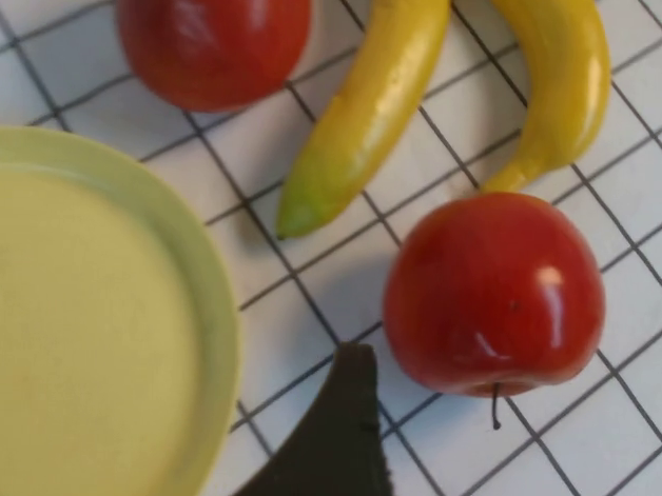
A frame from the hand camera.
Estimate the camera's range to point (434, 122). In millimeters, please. Point (434, 122) sits about 301 mm away.
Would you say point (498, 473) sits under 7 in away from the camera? No
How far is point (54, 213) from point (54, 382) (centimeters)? Around 7.2 cm, point to point.
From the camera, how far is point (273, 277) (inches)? It's 10.8 in away.
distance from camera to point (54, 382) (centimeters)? Maybe 26.0 cm.
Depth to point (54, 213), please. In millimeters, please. I'd say 277 mm.
